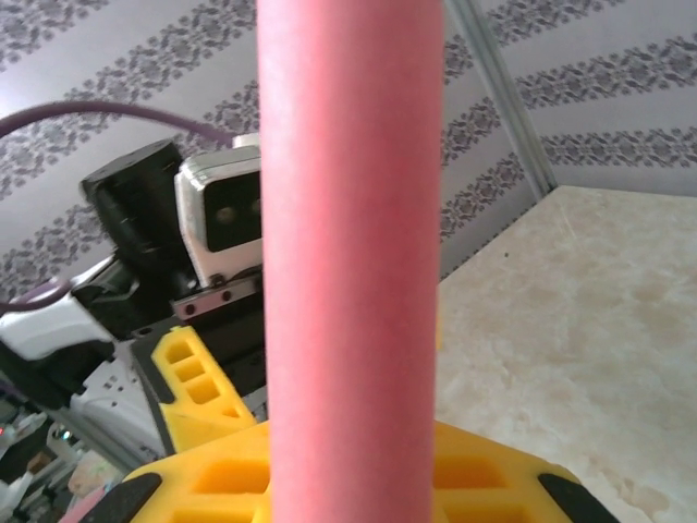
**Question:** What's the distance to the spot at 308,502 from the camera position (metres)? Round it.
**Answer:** 0.05 metres

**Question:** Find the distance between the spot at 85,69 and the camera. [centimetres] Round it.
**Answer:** 65 centimetres

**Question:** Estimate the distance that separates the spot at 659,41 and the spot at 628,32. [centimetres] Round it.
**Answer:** 4 centimetres

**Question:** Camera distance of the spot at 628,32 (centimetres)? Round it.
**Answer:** 59 centimetres

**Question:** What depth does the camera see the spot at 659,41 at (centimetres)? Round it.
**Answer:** 57 centimetres

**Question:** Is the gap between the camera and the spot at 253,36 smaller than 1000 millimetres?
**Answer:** yes

